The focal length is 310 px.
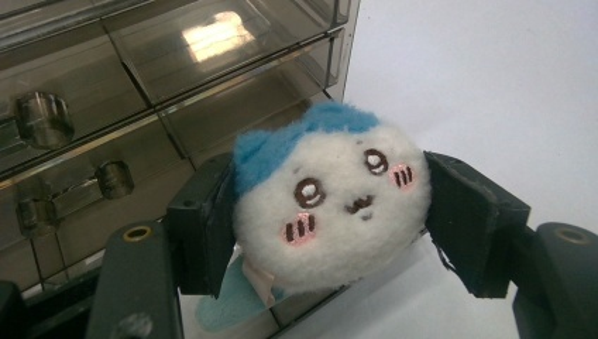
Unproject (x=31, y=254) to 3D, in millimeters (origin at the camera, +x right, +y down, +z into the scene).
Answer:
(-116, 38, 132)

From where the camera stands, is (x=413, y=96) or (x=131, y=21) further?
(x=413, y=96)

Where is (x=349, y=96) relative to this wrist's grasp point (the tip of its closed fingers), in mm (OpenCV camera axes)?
(22, -52, 80)

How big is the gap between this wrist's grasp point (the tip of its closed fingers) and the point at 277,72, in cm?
4.9

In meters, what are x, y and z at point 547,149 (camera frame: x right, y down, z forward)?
(0.144, -0.011, 0.173)

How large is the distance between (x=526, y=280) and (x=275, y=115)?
106mm

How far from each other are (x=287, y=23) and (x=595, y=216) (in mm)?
178

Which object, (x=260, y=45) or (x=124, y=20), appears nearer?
(x=124, y=20)

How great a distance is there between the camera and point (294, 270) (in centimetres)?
7.8

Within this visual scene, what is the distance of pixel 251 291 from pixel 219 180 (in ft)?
0.119

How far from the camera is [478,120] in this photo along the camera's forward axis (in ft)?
0.601

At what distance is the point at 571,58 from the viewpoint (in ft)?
0.694

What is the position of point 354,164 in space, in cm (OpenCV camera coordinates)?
(1.5, -0.1, 7.9)

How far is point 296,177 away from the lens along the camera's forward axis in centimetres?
7.8

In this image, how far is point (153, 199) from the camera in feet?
0.481

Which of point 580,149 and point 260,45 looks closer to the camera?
point 260,45

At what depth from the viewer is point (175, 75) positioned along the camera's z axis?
9.7 cm

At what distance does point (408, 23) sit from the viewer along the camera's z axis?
9.04 inches

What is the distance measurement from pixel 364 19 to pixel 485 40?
89mm

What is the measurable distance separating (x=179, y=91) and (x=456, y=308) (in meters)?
0.142

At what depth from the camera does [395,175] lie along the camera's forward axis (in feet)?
0.265

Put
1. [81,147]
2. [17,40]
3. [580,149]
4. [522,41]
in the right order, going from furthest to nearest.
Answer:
[522,41] > [580,149] > [81,147] > [17,40]

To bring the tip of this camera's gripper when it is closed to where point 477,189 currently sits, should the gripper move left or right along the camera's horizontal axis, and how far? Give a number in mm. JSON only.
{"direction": "right", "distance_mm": 29}

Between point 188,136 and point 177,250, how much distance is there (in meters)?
0.063

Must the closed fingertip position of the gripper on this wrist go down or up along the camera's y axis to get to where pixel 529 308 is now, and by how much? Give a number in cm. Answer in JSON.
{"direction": "down", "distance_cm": 2.0}

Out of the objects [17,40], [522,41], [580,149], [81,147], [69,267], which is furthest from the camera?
[522,41]

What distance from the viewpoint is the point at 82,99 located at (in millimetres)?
86
